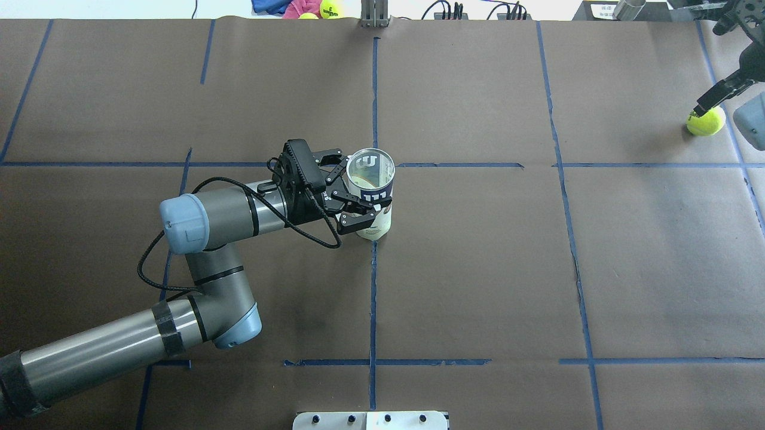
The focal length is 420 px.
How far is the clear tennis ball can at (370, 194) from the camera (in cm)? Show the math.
True size ≈ 6.9 cm
Edges: (348, 194), (391, 194)
Size in the image = 391 - 348 = 43 px
Distance = focal length · true size / size in the image = 420 · 6.9 / 43 = 67.4 cm
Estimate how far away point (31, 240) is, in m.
0.827
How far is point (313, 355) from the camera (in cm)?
76.0
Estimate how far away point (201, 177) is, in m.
0.885
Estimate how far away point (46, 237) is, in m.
0.830
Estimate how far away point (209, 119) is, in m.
0.933
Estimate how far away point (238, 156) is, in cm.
89.9
